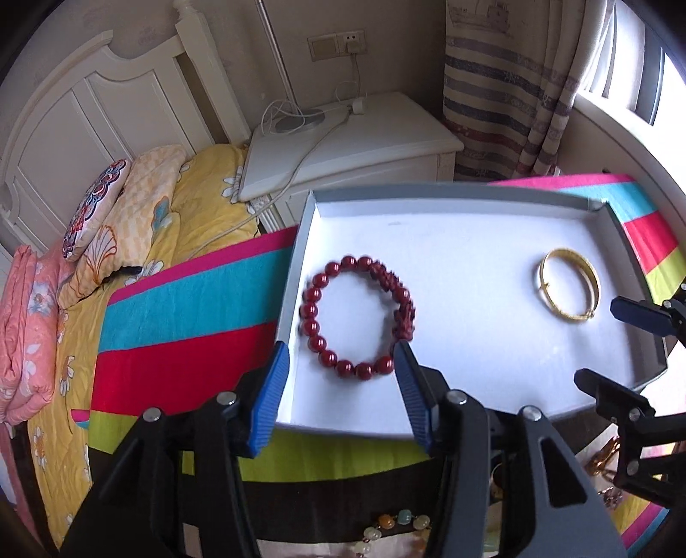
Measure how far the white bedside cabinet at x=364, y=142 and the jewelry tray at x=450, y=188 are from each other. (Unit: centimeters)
43.4cm.
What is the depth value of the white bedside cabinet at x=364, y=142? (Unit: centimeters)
54.1cm.
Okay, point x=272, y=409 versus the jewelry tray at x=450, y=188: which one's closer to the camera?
Point x=272, y=409.
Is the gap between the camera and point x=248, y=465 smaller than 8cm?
No.
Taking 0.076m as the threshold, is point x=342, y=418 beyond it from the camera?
Yes.
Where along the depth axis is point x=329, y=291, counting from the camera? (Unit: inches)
7.2in.
